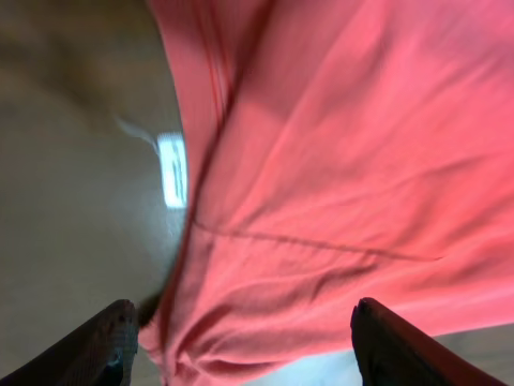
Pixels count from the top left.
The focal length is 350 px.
vector from the fingertips to the small white neck tag, camera axes (x forward, y right, z down), in m?
(0.053, -0.031, -0.057)

